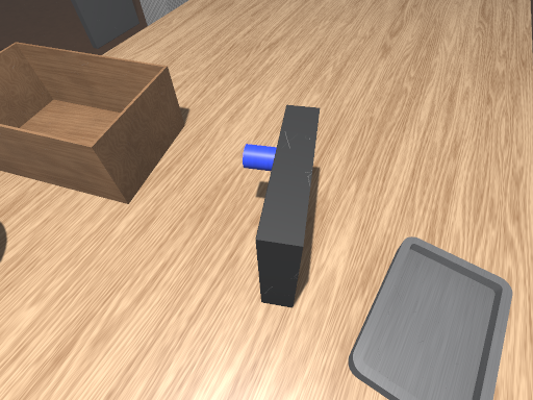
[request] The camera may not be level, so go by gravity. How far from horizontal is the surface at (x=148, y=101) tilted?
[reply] 90°
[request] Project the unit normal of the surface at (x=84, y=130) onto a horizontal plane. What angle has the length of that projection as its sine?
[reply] 0°
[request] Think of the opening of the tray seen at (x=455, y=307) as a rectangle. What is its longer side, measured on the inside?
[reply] 4.6 in
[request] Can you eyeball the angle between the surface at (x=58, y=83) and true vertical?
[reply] 0°
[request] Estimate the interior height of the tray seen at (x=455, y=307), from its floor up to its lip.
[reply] 0.4 in
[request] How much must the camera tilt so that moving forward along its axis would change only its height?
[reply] 37°
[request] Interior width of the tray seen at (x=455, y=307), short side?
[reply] 3.0 in
